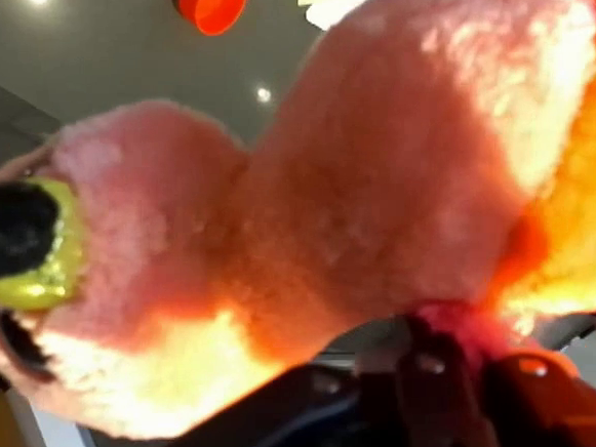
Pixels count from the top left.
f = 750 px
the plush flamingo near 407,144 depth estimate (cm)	14
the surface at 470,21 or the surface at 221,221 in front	surface at 470,21
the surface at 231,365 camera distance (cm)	17
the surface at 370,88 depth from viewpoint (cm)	14
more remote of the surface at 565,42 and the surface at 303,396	surface at 565,42
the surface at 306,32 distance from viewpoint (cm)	102
